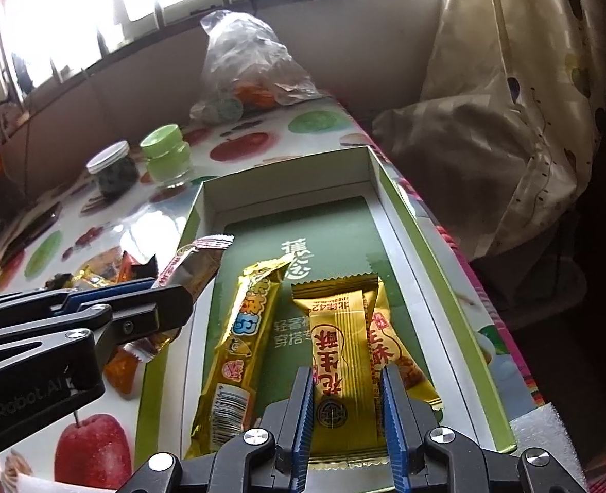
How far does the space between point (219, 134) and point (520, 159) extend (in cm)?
49.5

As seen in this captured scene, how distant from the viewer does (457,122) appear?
47.6 cm

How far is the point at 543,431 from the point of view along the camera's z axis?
3.65 inches

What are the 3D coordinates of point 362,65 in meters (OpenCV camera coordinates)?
(0.109, -0.384, 0.577)

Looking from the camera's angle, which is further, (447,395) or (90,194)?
(90,194)

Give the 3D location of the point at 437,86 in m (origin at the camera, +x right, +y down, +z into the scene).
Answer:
(0.260, -0.342, 0.552)

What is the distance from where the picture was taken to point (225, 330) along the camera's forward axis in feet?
0.50

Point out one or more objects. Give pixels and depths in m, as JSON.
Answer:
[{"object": "gold wrapped bar", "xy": [346, 386], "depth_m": 0.102}, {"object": "green-rimmed cardboard box", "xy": [454, 303], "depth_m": 0.122}]

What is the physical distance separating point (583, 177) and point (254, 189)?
50.4 cm

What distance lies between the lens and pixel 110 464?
0.422ft

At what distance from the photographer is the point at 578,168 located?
0.36 metres

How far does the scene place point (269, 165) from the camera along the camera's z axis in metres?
0.26

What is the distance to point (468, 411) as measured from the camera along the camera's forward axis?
110 mm

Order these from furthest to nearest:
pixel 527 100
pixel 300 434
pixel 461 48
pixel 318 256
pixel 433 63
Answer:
pixel 433 63 > pixel 461 48 > pixel 527 100 > pixel 318 256 > pixel 300 434

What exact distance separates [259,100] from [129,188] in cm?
25.0

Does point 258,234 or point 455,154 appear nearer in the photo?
point 258,234

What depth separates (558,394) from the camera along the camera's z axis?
483mm

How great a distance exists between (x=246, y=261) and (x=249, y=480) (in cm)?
17.2
